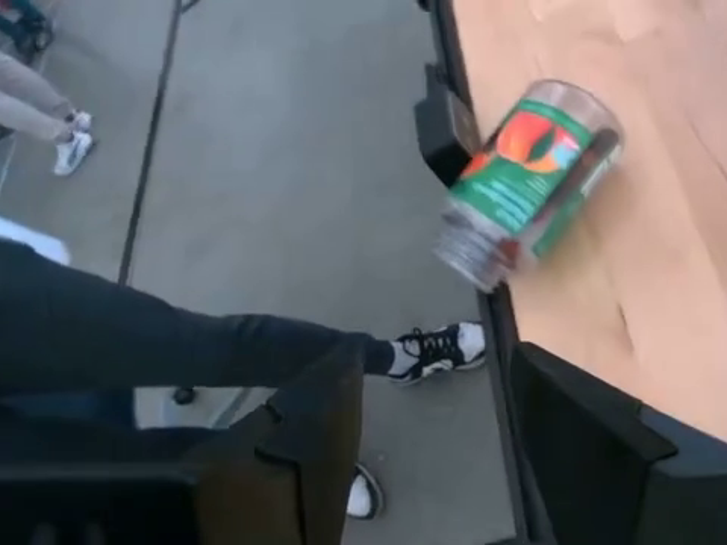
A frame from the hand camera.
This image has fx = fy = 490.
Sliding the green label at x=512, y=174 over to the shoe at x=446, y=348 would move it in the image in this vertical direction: down.
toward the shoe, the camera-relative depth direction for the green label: farther
